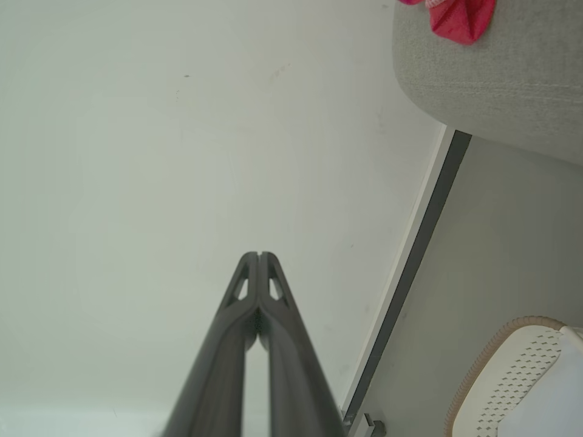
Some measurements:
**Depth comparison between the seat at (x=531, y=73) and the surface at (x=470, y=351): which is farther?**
It's the surface at (x=470, y=351).

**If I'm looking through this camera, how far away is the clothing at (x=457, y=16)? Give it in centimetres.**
Close to 20.9 centimetres.

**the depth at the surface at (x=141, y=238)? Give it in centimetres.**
I'd say 64.9 centimetres.

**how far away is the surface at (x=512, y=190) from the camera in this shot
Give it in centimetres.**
Maybe 57.4 centimetres.

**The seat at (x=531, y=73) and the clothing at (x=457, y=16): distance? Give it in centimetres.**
That's roughly 6.0 centimetres.

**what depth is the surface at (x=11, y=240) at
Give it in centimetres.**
Depth: 59.9 centimetres.

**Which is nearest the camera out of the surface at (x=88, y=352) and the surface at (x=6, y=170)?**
The surface at (x=6, y=170) is closest.

